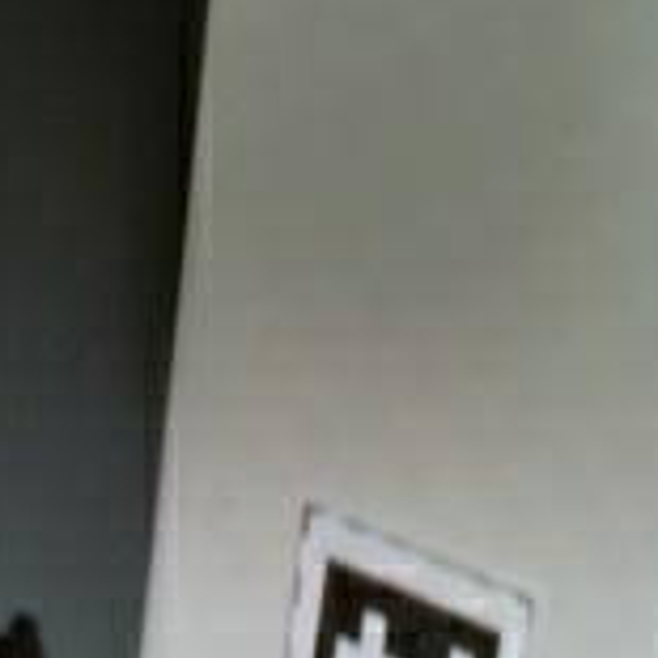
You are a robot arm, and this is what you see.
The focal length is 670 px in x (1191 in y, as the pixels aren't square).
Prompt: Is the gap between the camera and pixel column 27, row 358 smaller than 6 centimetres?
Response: no

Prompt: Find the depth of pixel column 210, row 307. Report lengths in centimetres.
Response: The depth is 7.3 centimetres.

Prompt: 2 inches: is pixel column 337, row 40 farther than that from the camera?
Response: yes

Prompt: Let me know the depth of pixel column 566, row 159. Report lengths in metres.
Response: Maybe 0.071 metres.

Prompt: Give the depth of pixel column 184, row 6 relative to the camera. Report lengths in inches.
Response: Its depth is about 3.8 inches.

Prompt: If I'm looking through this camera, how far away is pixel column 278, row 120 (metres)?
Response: Around 0.071 metres.

